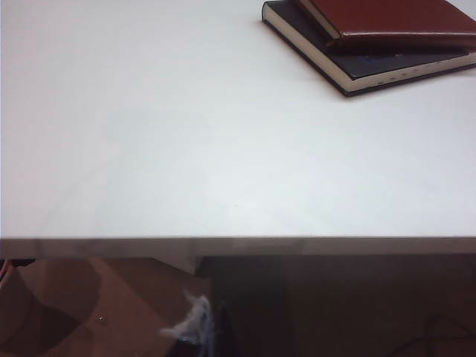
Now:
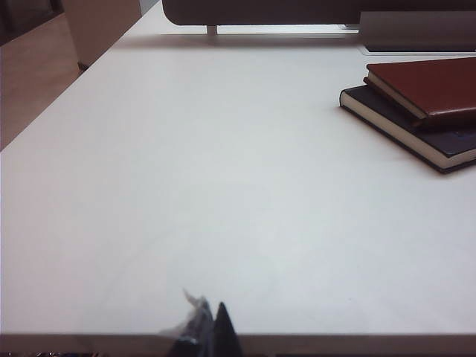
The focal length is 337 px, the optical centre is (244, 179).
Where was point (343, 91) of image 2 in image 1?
[265, 3]
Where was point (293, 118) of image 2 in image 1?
[210, 28]
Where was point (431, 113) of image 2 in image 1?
[344, 33]
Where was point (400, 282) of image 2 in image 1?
[286, 193]
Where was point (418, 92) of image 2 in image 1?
[336, 11]
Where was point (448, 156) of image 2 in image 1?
[352, 79]
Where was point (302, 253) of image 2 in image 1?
[197, 165]
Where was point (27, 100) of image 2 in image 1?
out of view
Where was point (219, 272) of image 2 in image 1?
[104, 181]
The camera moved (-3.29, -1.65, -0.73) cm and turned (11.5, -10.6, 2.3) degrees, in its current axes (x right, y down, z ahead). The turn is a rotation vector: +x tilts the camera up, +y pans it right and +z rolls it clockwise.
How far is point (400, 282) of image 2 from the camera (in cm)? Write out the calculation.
Same point in image 1: (286, 193)
Lens distortion: small
Corrected for the turn = (286, 193) rotated by (-11.5, 10.6, -2.3) degrees = (356, 261)
Parallax in x = 356 - 400 = -44 px
Pixels from centre = 356 - 244 = 112 px
Depth = (focal length · move right - pixels from centre · move ahead) / parallax = (337 · (-3.29) - 112 · (-0.73)) / (-44) = (-1108.73 - (-81.76)) / (-44) = -1026.97 / (-44) = 23.3 cm
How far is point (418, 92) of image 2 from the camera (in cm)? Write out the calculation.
Same point in image 1: (336, 11)
Lens distortion: small
Corrected for the turn = (336, 11) rotated by (-11.5, 10.6, -2.3) degrees = (392, 76)
Parallax in x = 392 - 418 = -26 px
Pixels from centre = 392 - 244 = 148 px
Depth = (focal length · move right - pixels from centre · move ahead) / parallax = (337 · (-3.29) - 148 · (-0.73)) / (-26) = (-1108.73 - (-108.04)) / (-26) = -1000.69 / (-26) = 38.5 cm
